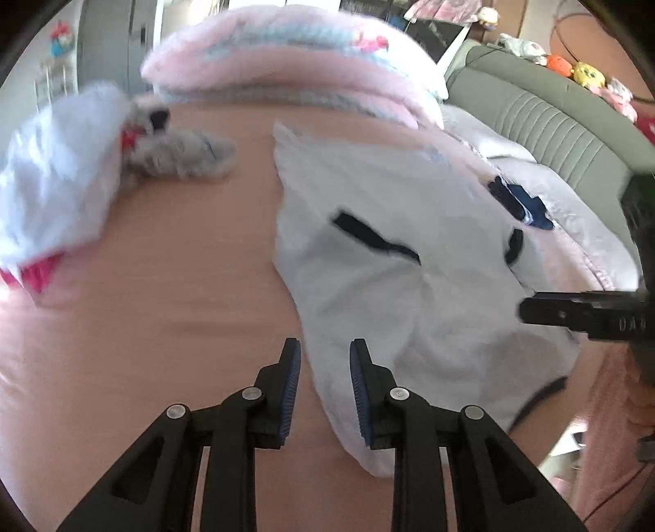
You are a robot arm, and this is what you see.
Is the surface at 240,243 located more distant from the camera compared to the surface at 409,228?
Answer:
no
What is the depth value of the surface at 323,167 (centimetres)?
Answer:
34.3 centimeters
What is the depth value of the surface at 195,96 (centimetres)?
Answer:
50.8 centimeters
How far is the surface at 507,339 from me, looking through this camera (centimetres)?
Answer:
18.4 centimeters
distance camera the surface at 351,170
[centimetres]
Answer:
34.7 centimeters
How far away does the surface at 210,432 sit from the point where this was shot (centimetres)?
Answer:
6.3 centimeters
